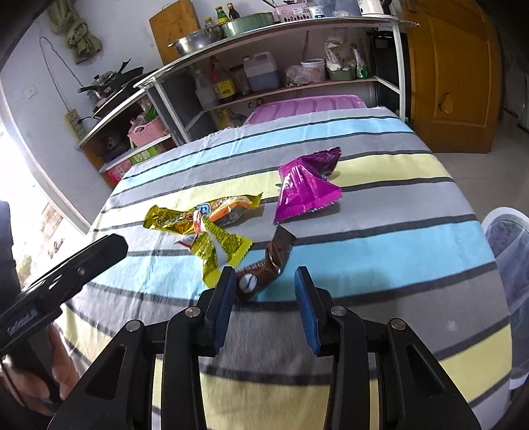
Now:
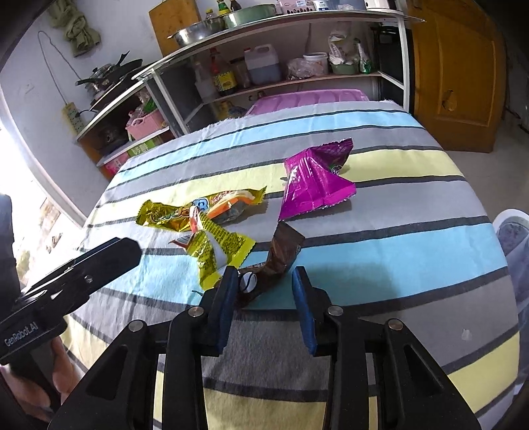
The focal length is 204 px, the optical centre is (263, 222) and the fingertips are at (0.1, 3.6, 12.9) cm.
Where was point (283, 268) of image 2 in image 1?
[279, 267]
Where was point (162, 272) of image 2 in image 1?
[168, 271]
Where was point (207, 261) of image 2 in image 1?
[209, 259]
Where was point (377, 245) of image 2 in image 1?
[364, 243]
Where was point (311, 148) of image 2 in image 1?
[302, 156]
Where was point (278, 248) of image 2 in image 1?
[274, 249]
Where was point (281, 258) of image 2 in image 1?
[277, 258]
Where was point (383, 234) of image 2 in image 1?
[369, 233]
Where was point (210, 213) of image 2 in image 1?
[212, 217]
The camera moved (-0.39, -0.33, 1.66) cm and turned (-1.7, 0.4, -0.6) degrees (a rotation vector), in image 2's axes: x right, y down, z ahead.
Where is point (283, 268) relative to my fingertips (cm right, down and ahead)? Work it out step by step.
In image 1: (279, 267)
Lens distortion: small
Without the rotation = (279, 267) rotated by (1.7, -0.4, 0.6) degrees = (277, 261)
Disparity in y = 261 - 268 = -7 px, too small to triangulate
Depth by eye ≈ 12.7 cm
Right of the camera = (x - centre x) × depth / focal length = (283 - 263) × 12.7 / 204 = 1.2 cm
Down from the camera = (y - centre y) × depth / focal length = (268 - 222) × 12.7 / 204 = 2.9 cm
Offset = (right, down, depth) - fingertips = (1.2, 2.9, 12.7) - (0.1, 3.6, 12.9) = (1.1, -0.7, -0.2) cm
Would closing now pinch that exact spot? yes
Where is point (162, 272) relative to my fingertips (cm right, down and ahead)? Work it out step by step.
In image 1: (168, 271)
Lens distortion: too large to triangulate
Depth by eye ≈ 16.2 cm
Right of the camera ≈ -9.0 cm
Down from the camera ≈ 4.5 cm
Offset = (right, down, depth) - fingertips = (-9.0, 4.5, 16.2) - (0.1, 3.6, 12.9) = (-9.1, 0.9, 3.3) cm
Would closing now pinch that exact spot? no
